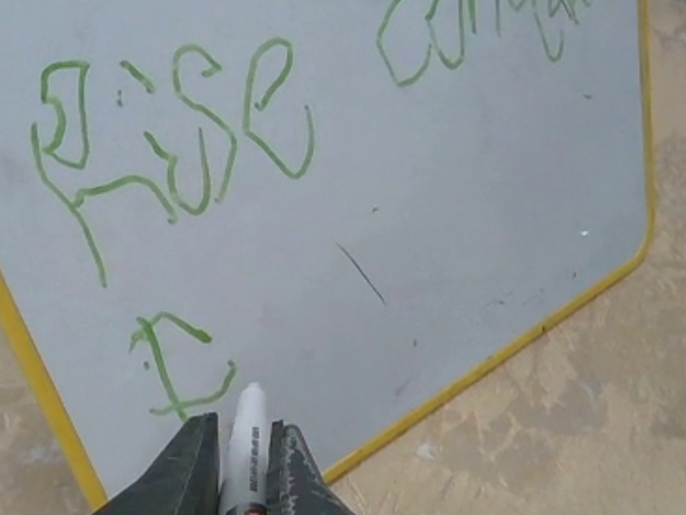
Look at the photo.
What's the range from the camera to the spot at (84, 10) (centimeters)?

around 19.3 cm

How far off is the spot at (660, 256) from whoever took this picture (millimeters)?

around 388 mm

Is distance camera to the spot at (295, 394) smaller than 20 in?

yes

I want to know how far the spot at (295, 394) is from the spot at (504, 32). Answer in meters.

around 0.156 m

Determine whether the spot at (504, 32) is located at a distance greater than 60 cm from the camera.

no

